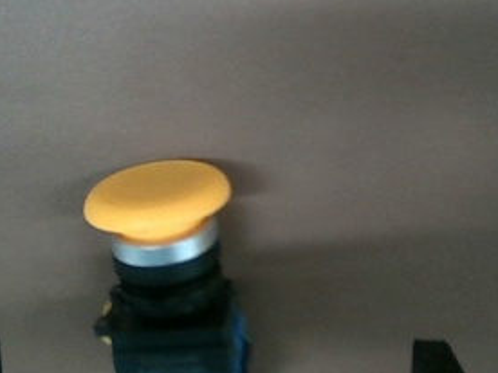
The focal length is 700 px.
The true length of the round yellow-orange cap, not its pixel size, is 3.9 centimeters.
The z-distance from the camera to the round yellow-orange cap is 17.9 centimeters.
